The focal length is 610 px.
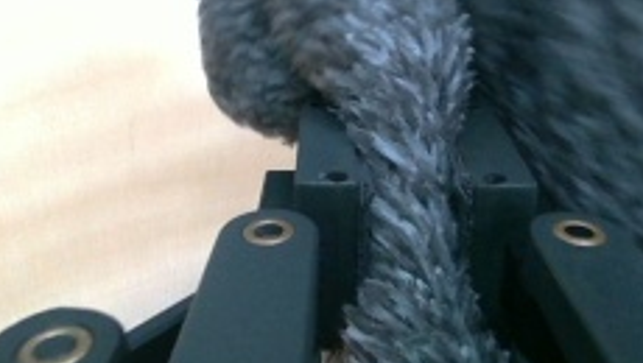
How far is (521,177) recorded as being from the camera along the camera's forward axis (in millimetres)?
85

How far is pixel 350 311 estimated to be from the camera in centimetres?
8.6

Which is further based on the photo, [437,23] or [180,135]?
[180,135]

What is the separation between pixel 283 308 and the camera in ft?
0.212

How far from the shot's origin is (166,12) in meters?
0.240

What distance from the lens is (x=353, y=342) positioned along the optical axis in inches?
3.29

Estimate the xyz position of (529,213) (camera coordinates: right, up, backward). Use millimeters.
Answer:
(29, -4, -83)

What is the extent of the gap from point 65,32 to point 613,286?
0.225 m

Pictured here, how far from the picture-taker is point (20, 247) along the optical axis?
7.38 inches

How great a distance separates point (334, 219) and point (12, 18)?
0.209 metres

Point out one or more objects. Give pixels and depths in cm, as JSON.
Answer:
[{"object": "grey cap", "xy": [409, 235], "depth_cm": 8.5}]

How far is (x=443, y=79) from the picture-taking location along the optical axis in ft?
0.309

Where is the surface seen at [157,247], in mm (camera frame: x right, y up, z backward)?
(-49, -20, -188)

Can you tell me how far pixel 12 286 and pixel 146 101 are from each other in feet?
0.243

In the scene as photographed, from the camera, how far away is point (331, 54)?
94 mm

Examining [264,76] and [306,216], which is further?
[264,76]

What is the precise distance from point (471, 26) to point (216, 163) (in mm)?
119

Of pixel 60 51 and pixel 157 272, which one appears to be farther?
pixel 60 51
